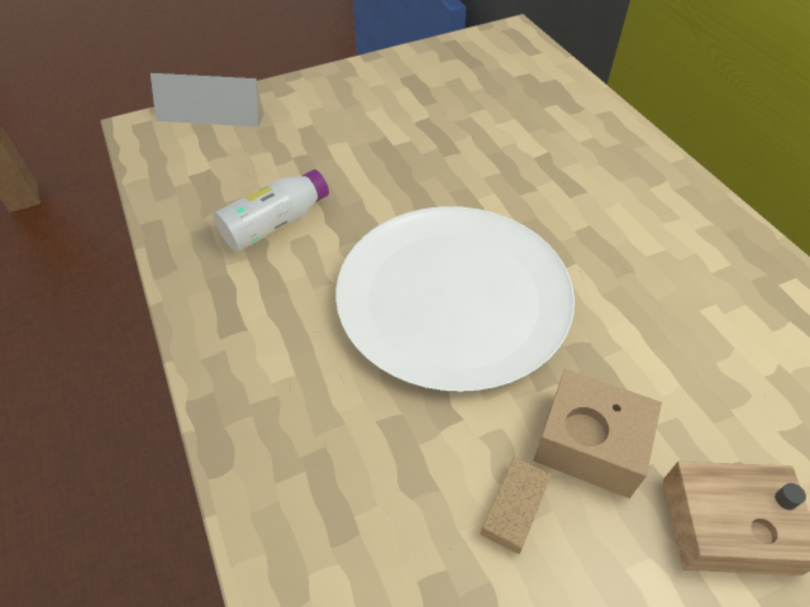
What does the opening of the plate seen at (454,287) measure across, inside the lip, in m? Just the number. 0.208
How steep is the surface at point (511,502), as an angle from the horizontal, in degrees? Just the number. 0
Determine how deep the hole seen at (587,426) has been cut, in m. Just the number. 0.011
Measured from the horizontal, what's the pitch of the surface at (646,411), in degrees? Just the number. 0
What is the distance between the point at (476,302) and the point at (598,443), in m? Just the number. 0.168
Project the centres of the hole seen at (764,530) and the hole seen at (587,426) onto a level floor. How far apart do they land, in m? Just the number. 0.125
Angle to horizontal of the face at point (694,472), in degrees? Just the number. 0
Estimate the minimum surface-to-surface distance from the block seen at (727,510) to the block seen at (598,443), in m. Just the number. 0.019
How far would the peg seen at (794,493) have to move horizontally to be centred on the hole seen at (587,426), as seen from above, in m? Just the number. 0.135
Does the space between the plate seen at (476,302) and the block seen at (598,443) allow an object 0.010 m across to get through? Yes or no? yes
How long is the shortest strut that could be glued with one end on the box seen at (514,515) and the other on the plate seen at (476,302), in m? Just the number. 0.058
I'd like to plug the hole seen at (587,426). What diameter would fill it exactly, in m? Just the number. 0.031
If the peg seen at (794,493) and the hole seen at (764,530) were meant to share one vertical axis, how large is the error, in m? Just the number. 0.030
